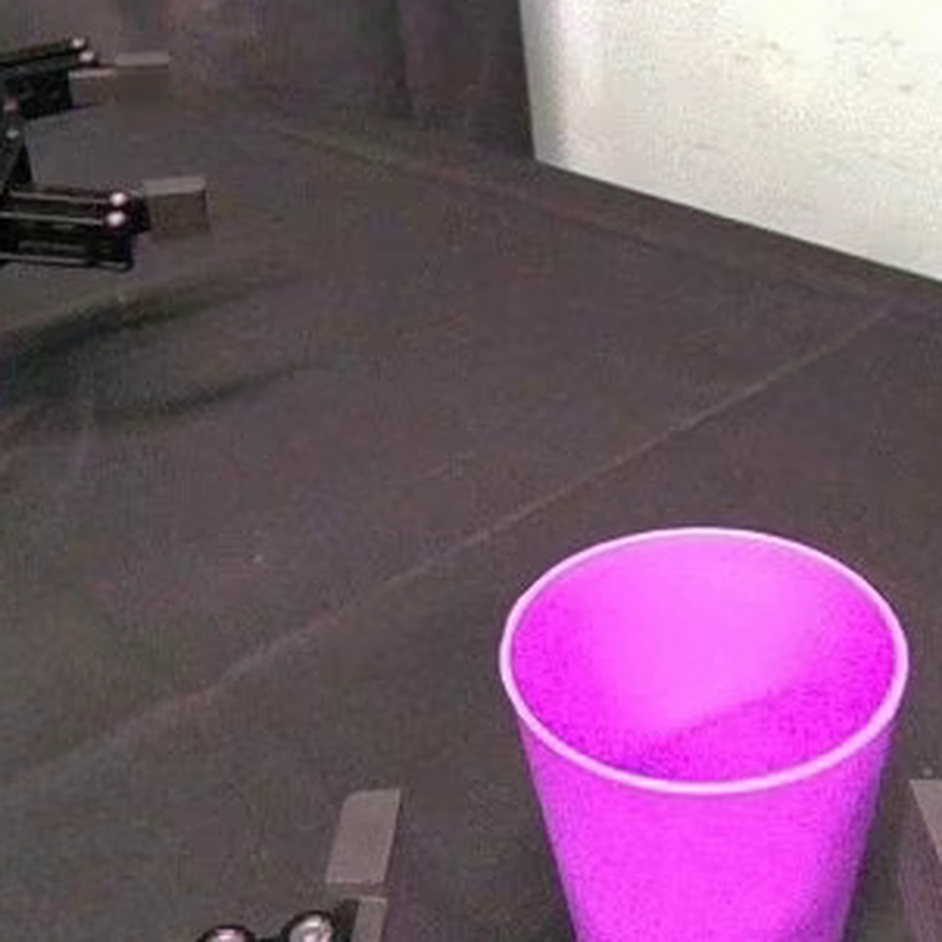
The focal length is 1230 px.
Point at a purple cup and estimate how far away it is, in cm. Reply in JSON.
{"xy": [703, 678], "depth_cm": 22.8}
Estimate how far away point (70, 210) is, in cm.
37.0
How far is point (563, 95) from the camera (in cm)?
110.3
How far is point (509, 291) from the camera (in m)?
0.53
